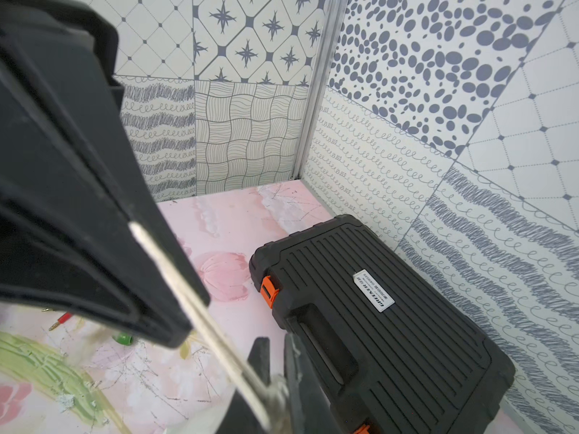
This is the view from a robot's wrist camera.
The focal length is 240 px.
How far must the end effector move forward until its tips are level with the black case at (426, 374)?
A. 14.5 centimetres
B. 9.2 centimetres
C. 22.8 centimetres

A

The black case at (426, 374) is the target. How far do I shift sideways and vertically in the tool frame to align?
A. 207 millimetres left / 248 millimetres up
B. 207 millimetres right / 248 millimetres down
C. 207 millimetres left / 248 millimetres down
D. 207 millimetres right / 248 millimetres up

B

